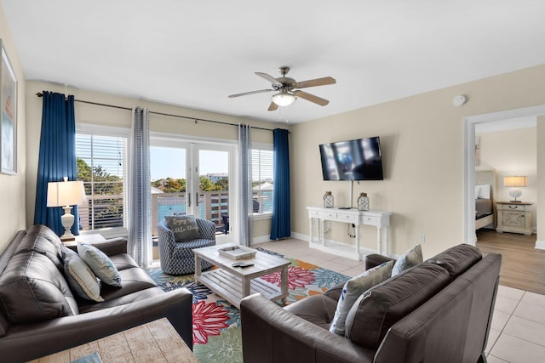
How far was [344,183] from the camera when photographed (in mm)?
5125

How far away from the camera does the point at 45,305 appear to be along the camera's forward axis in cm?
135

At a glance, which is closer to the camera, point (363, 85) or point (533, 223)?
point (363, 85)

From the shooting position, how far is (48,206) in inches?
119

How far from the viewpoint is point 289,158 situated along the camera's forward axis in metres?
6.05

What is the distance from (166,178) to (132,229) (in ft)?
3.09

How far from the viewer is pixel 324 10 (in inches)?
81.3

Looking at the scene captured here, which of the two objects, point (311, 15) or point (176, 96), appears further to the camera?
point (176, 96)

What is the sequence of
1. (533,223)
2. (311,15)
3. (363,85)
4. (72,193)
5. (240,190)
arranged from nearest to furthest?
(311,15) → (72,193) → (363,85) → (240,190) → (533,223)

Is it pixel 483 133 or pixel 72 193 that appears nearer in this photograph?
pixel 72 193

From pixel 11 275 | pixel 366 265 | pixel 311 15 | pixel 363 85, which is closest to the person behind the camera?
pixel 11 275

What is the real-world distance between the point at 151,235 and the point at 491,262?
3.95m

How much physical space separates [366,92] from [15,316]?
4.09 m

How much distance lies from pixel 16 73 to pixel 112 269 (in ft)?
6.74

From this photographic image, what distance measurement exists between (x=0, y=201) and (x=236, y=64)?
2.29m

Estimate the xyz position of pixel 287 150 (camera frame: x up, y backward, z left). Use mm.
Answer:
(667, -5949, -316)

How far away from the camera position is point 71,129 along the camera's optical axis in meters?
3.52

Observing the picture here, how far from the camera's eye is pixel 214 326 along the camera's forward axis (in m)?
2.47

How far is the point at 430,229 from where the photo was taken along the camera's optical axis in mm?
3977

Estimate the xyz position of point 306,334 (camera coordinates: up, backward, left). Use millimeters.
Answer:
(-699, -1280, -153)

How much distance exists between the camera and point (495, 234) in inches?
243

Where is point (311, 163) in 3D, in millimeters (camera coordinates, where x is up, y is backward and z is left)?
(363, -5703, -787)

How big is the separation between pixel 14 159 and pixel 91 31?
51.5 inches
